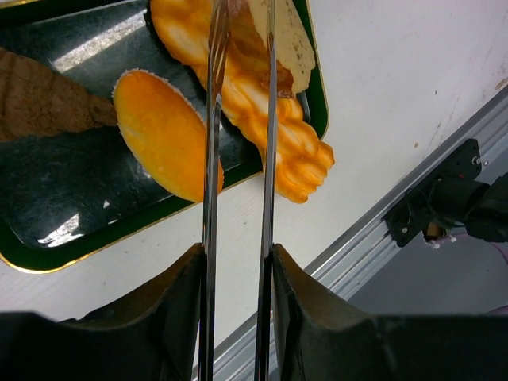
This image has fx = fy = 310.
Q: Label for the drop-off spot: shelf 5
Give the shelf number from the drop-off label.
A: Shelf 5
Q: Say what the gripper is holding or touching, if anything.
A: The fingers are over the bread-like items at the tray's edge, but it isn't clear whether they are touching any of them.
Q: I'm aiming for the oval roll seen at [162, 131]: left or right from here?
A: left
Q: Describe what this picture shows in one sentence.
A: A gripper with two long metal fingers reaches over a dark green tray of bread-like items on a white surface, with a metal rail and a black device off to the right.
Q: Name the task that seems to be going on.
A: Picking or placing bread-like items at a tray
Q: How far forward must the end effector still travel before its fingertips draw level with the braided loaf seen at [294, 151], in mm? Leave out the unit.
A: 146
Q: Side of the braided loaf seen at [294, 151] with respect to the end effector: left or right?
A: right
